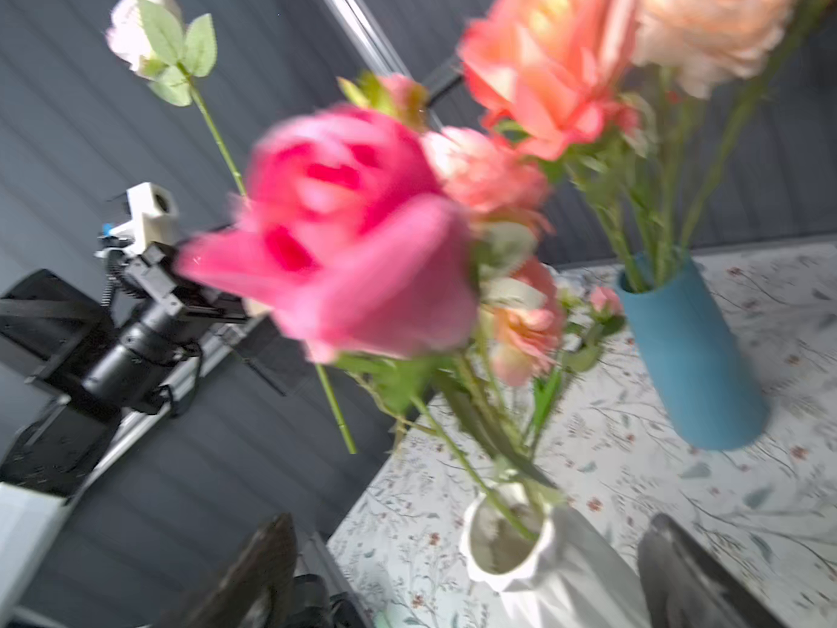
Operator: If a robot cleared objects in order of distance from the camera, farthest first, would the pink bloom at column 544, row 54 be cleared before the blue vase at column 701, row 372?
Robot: no
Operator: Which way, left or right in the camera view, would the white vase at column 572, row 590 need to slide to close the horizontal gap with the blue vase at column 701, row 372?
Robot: right
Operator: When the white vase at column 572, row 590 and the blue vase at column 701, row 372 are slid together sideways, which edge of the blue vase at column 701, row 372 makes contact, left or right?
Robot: left
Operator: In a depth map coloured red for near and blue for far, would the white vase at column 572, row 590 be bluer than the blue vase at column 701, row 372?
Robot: no
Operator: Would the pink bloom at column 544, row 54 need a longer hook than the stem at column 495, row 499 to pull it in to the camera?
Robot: no
